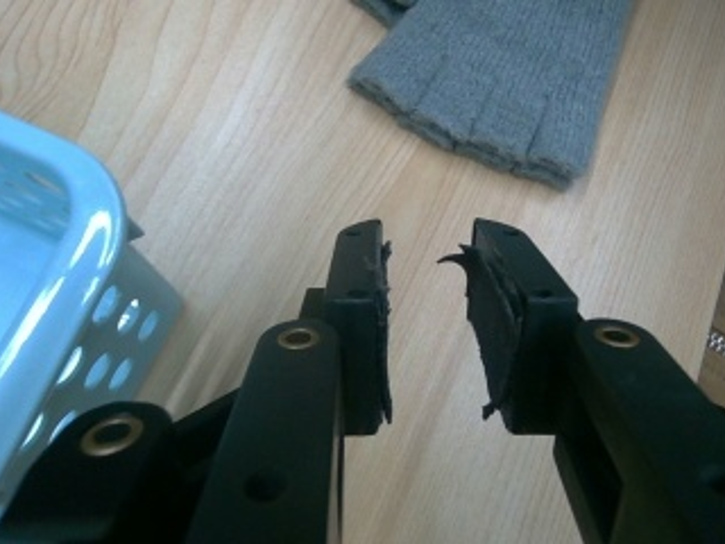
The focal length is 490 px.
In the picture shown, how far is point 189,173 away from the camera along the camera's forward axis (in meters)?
0.183

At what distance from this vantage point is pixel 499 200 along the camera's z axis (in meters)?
0.186

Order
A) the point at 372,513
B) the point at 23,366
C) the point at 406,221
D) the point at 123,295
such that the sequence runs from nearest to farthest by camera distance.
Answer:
the point at 23,366, the point at 123,295, the point at 372,513, the point at 406,221

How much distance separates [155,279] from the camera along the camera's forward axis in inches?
5.45

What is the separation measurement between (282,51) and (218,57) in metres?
0.025

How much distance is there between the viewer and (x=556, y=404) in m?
0.082

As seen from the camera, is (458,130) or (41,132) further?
(458,130)

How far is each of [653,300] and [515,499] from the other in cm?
9.0

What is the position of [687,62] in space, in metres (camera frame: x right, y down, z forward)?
(0.146, -0.094, 0.210)

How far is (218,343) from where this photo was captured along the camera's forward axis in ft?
0.547

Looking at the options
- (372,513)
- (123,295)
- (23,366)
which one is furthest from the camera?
(372,513)

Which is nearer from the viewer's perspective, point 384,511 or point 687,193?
point 384,511

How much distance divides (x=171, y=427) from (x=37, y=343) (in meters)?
0.035

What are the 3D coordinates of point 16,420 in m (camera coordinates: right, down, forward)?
(-0.054, 0.023, 0.080)

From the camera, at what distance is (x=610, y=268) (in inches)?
7.13

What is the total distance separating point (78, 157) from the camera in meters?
0.092

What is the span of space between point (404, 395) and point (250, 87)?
13.1 cm

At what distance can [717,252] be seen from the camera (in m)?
0.185

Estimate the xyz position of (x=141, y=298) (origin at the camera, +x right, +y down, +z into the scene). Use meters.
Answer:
(-0.058, 0.007, 0.133)

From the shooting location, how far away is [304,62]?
19.9cm

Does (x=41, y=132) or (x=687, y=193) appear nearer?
(x=41, y=132)

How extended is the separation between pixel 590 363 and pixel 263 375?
4.6cm

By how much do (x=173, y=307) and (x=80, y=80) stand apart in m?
0.100
